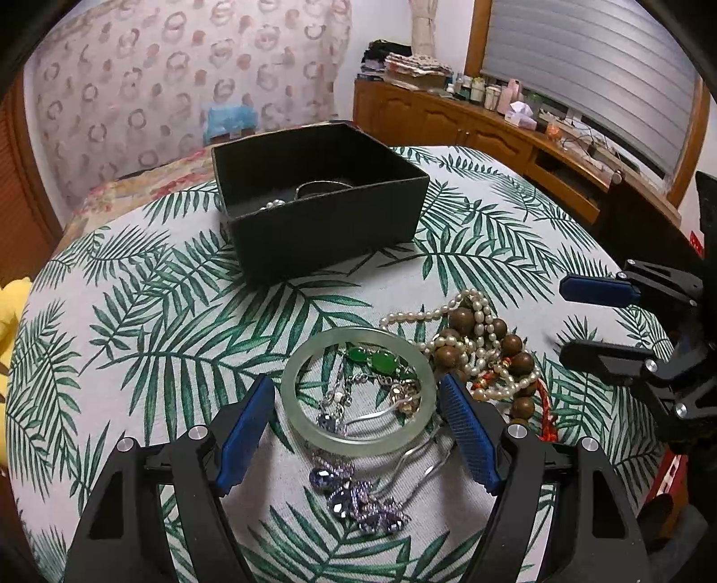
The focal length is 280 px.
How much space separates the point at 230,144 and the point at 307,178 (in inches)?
3.29

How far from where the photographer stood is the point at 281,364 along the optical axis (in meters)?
0.138

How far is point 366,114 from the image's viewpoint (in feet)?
5.719

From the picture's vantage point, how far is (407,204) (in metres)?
0.172

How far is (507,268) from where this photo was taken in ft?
0.658

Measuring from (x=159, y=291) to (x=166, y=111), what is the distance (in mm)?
1947

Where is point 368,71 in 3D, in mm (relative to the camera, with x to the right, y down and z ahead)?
(75, -1764, 1531)

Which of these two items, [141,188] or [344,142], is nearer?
[344,142]

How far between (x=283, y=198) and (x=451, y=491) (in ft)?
0.814

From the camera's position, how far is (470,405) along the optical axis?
3.47 inches

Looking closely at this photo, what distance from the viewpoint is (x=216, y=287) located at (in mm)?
165

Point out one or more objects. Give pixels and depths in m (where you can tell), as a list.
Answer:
- tabletop (471, 251): 0.208 m
- jade bangle (359, 389)

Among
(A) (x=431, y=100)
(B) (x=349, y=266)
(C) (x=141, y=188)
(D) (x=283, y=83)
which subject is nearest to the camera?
(B) (x=349, y=266)

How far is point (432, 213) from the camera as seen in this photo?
0.234 meters

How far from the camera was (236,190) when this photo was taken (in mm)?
212

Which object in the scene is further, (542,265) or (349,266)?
(542,265)

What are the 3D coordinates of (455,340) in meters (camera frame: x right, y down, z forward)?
(0.050, 0.018, 0.136)

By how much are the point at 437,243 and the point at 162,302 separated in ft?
0.685
